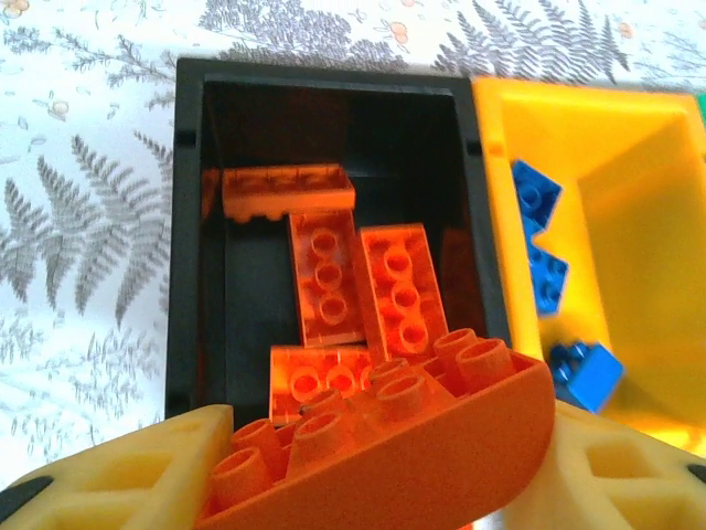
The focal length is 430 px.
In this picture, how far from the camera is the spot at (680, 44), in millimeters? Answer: The spot at (680, 44) has a depth from the camera of 332mm.
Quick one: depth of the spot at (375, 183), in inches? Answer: The camera sees the spot at (375, 183) at a depth of 10in.
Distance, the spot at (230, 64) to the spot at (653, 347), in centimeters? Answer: The segment joining the spot at (230, 64) and the spot at (653, 347) has a length of 25cm.
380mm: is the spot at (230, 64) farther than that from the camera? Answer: No.
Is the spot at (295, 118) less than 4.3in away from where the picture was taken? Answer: No.
